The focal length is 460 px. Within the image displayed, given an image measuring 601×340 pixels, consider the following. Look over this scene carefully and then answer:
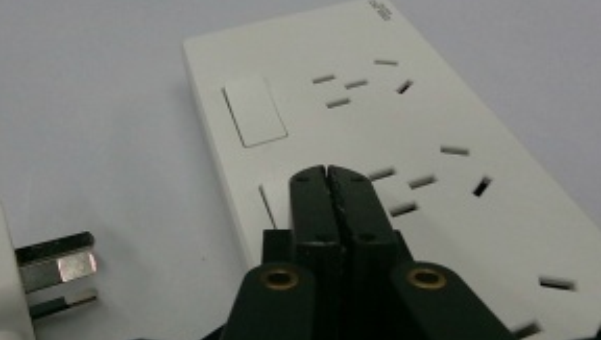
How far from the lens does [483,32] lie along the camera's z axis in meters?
0.210

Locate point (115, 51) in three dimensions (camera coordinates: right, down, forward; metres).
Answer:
(-0.086, -0.055, 0.208)

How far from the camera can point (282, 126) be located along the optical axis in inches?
5.43

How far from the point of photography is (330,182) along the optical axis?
9.8 cm

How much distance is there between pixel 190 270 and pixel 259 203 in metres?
0.034

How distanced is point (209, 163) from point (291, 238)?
0.087 meters

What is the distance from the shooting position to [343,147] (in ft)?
0.436

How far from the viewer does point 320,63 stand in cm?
15.9

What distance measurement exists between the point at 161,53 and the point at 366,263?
0.548 feet

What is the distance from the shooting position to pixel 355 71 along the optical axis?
0.155 m

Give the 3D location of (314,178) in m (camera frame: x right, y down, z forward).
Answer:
(0.003, 0.002, 0.099)

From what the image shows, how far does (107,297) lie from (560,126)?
6.58 inches

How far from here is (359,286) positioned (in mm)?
74

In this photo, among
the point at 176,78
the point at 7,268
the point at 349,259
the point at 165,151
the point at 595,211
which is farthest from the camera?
the point at 176,78

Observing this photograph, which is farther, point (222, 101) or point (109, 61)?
point (109, 61)

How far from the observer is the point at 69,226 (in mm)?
146

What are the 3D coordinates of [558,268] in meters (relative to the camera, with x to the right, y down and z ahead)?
(0.060, 0.023, 0.107)

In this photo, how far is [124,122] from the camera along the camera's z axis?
178 mm

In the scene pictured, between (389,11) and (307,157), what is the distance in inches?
3.21

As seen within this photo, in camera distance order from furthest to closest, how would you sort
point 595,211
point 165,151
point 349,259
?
point 165,151 > point 595,211 > point 349,259

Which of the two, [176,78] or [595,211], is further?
[176,78]

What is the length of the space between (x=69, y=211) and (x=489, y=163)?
133 mm

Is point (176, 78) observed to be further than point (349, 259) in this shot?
Yes
